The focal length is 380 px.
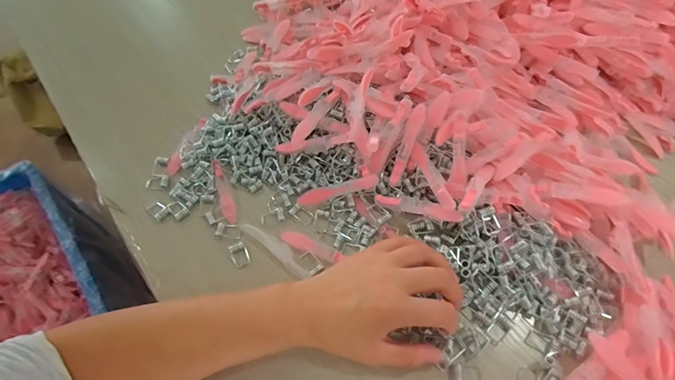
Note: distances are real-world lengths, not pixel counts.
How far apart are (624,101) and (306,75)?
341mm

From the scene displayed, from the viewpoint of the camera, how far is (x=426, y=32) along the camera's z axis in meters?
0.441

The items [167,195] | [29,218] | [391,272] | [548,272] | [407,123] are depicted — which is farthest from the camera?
[29,218]

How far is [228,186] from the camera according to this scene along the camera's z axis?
1.308ft

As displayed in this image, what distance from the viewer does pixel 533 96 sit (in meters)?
0.418

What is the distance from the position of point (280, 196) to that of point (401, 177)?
0.124m

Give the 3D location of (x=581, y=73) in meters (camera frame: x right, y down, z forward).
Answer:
(0.273, -0.131, 0.423)

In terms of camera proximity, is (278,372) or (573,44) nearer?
(278,372)

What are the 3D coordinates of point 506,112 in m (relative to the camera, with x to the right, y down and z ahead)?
(0.170, -0.078, 0.380)

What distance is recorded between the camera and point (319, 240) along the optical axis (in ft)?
1.187

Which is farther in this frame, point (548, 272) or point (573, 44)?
point (573, 44)

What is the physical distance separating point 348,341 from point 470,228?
14.8 centimetres

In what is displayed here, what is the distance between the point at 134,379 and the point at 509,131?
38.1 centimetres

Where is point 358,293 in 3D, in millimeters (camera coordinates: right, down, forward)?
(16, 77, 280)

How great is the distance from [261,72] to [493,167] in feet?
0.917

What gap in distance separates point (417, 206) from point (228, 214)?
18.7cm

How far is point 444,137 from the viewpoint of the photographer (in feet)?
1.168

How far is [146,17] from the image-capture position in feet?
2.211

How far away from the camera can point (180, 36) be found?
32.73 inches

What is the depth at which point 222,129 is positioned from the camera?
42.2 centimetres

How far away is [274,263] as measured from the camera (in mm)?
352

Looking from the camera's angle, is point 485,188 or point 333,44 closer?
point 485,188

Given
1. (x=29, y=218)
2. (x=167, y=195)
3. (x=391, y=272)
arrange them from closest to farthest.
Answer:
(x=391, y=272)
(x=167, y=195)
(x=29, y=218)
